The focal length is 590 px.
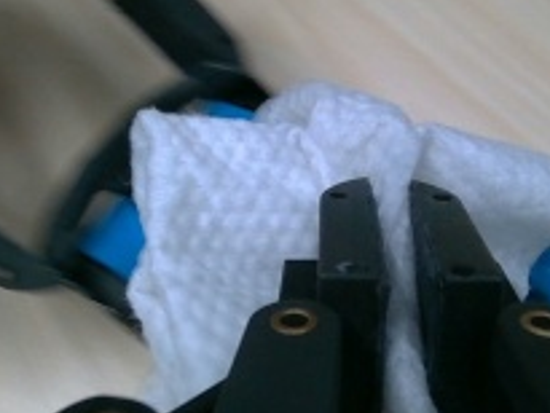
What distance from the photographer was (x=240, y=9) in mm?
210

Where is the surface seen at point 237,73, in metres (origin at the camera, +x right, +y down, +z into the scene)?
(-0.010, -0.035, 0.155)

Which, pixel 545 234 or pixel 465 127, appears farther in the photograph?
pixel 465 127

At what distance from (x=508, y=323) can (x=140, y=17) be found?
13.0 cm

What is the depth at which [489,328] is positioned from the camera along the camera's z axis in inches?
2.82

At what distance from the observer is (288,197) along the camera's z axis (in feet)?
0.33

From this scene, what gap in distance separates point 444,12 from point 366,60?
1.41 inches

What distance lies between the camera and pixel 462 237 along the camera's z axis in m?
0.08

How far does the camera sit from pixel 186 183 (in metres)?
0.10

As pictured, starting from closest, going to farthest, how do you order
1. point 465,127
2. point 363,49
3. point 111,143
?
point 111,143 → point 465,127 → point 363,49

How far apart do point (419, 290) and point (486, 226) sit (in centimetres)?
2.7

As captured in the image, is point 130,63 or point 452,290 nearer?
point 452,290

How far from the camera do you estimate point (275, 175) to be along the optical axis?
0.337 ft

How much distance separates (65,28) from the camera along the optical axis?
214 millimetres

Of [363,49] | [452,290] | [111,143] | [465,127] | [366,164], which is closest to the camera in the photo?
[452,290]

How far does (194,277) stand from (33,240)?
92 mm

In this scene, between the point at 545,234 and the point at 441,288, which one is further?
the point at 545,234

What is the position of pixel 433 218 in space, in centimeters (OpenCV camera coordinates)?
(2.4, 0.2, 8.6)

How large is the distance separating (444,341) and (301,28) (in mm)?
151

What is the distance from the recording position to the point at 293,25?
0.20m

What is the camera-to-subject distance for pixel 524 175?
102 millimetres

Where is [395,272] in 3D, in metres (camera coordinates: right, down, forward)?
(0.019, 0.010, 0.091)
